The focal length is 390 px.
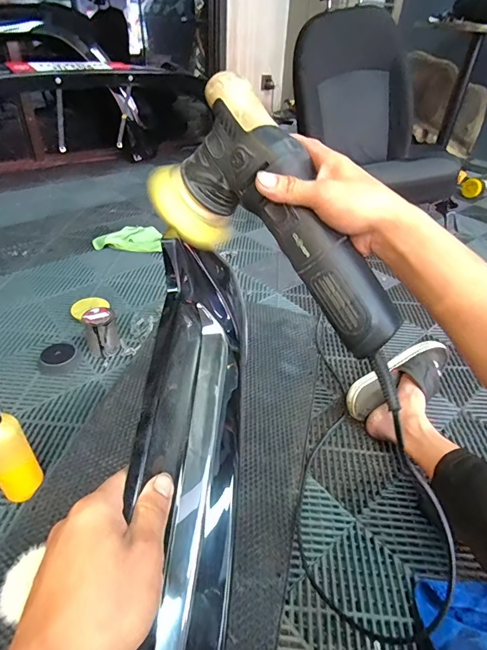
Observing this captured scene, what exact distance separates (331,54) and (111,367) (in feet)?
4.52

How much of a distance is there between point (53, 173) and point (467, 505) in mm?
2240

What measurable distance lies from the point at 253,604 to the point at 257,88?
2625mm

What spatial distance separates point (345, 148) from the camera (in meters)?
1.66

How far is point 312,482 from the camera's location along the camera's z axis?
0.72 metres

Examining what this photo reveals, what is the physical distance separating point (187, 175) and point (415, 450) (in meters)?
0.61

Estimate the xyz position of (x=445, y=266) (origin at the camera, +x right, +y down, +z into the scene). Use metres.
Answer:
(0.167, -0.048, 0.324)

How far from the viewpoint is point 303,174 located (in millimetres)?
371

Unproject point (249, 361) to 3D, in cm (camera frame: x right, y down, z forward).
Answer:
(1.5, 8.8, 95.6)

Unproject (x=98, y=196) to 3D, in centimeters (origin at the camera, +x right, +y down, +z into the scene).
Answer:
(-65.2, -57.7, 176.6)

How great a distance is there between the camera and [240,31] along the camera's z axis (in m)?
2.21

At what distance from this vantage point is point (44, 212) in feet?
5.30

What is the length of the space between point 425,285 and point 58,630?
1.103 ft

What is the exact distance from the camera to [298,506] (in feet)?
2.24

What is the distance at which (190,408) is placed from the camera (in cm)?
36.1

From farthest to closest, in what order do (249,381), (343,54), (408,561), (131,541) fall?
(343,54) → (249,381) → (408,561) → (131,541)

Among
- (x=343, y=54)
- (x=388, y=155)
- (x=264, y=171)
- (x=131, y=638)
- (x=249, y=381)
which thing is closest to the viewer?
(x=131, y=638)

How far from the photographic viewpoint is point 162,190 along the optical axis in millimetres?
417

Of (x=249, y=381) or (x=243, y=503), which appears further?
(x=249, y=381)

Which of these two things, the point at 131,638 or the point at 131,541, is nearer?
the point at 131,638

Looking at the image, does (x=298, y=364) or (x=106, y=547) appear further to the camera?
(x=298, y=364)

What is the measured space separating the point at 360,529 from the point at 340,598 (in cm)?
11.6

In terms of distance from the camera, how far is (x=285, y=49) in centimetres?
234.5
